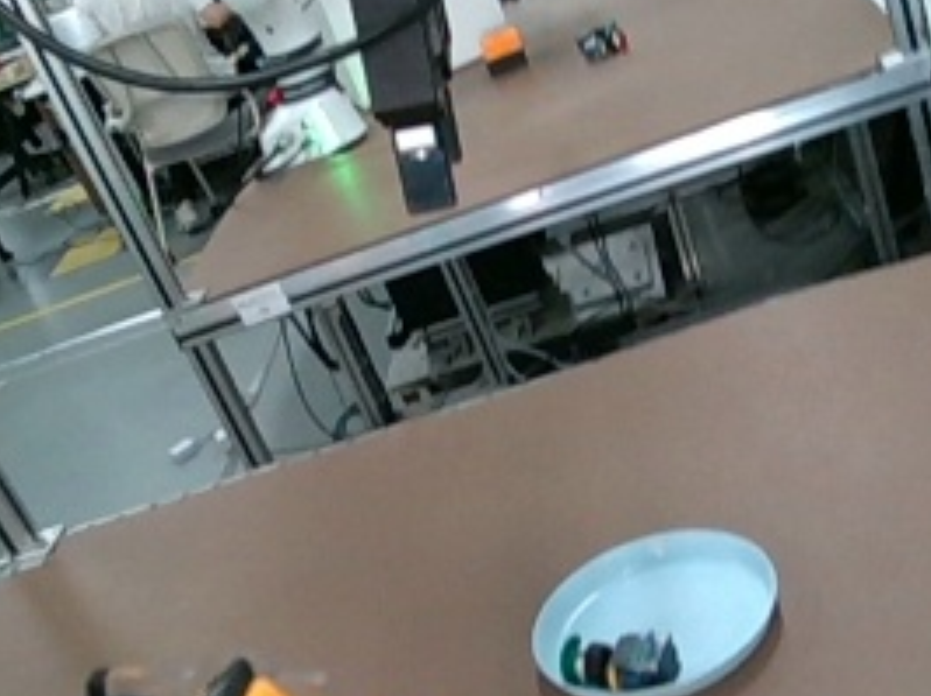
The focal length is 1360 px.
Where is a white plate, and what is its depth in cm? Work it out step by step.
Position in the image: (691, 585)
Edge pixels: (547, 674), (772, 561)
Apparent span = √((772 − 547)² + (674 − 561)²) = 252 px
Actual span ≈ 18.3 cm
Distance = focal length × actual span / apparent span = 1360 × 18.3 / 252 = 98.8 cm
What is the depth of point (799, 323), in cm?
135.3
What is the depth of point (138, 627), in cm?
128.1
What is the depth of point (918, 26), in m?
1.942
